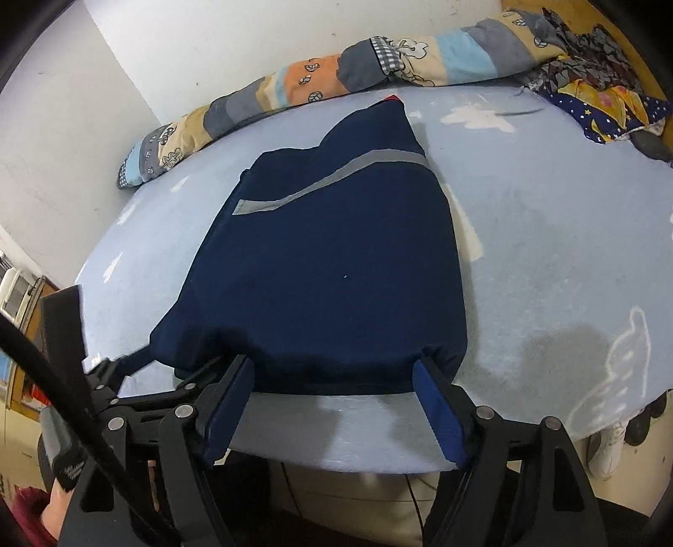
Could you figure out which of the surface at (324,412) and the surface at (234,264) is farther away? the surface at (234,264)
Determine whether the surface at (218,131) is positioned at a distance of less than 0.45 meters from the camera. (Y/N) N
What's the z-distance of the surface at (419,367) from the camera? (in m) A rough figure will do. approximately 0.11 meters
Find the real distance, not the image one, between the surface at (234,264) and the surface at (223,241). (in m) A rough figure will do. approximately 0.05 meters
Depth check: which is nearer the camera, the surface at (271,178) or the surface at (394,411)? the surface at (394,411)
